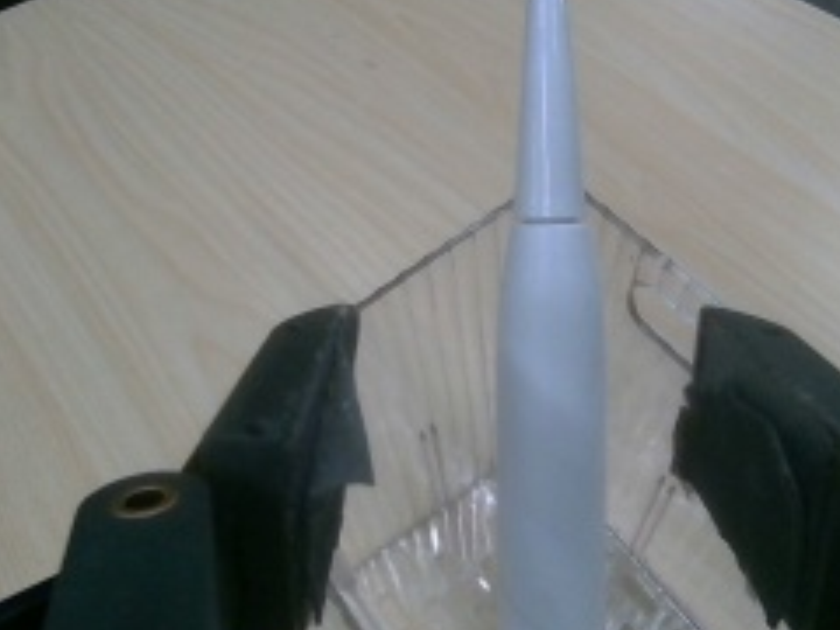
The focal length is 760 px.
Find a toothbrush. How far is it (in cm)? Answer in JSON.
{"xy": [551, 348], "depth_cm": 15.3}
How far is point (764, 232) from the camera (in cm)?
31.0
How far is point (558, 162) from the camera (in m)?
0.15
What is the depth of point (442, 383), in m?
0.20
